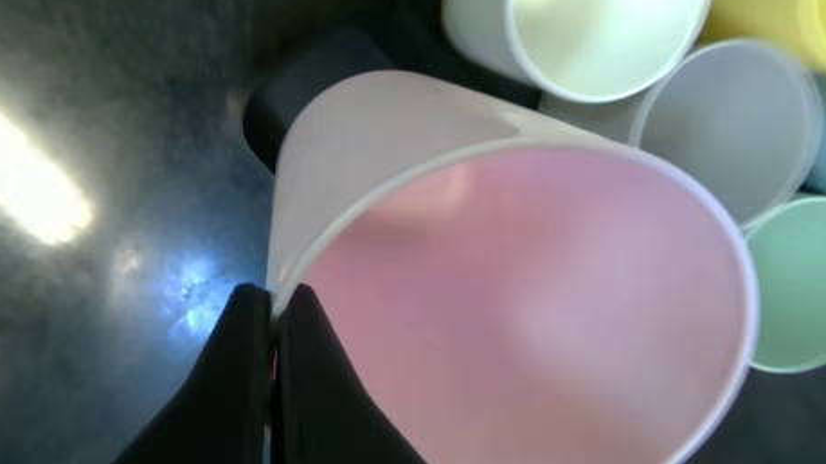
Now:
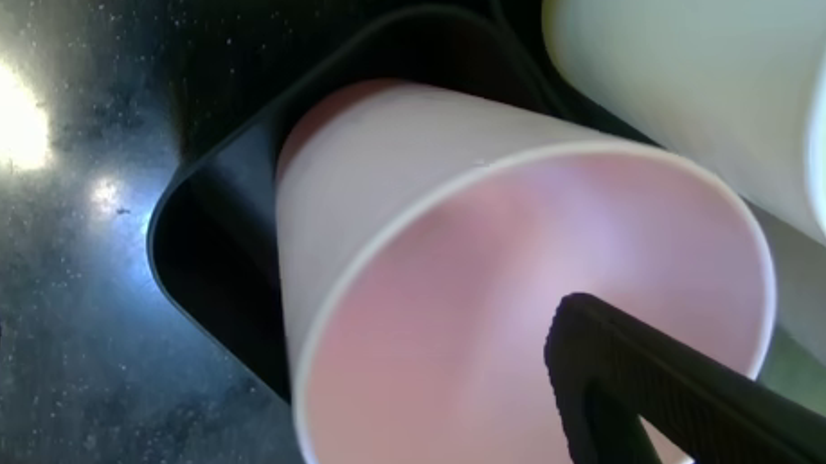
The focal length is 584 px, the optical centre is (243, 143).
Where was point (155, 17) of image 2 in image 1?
[221, 29]
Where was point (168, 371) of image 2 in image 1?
[227, 253]
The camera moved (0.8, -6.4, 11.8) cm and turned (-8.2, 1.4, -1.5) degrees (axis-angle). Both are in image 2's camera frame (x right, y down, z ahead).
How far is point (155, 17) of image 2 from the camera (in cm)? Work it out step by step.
Same point in image 1: (221, 29)
Lens distortion: small
Without the rotation = (221, 29) rotated by (8.2, -1.4, 1.5) degrees = (210, -62)
Parallax in y = -62 − 17 = -79 px
Pixels from centre = -62 − 143 = -205 px
Depth = (focal length × move down − pixels from centre × move ahead) ÷ parallax = (584 × (-6.4) − (-205) × 11.8) ÷ (-79) = (-3737.6 − (-2419)) ÷ (-79) = -1318.6 ÷ (-79) = 16.7 cm
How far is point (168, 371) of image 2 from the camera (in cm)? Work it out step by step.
Same point in image 1: (227, 253)
Lens distortion: small
Without the rotation = (227, 253) rotated by (8.2, -1.4, 1.5) degrees = (211, 168)
Parallax in y = 168 − 371 = -203 px
Pixels from centre = 168 − 143 = 25 px
Depth = (focal length × move down − pixels from centre × move ahead) ÷ parallax = (584 × (-6.4) − 25 × 11.8) ÷ (-203) = (-3737.6 − 295) ÷ (-203) = -4032.6 ÷ (-203) = 19.9 cm
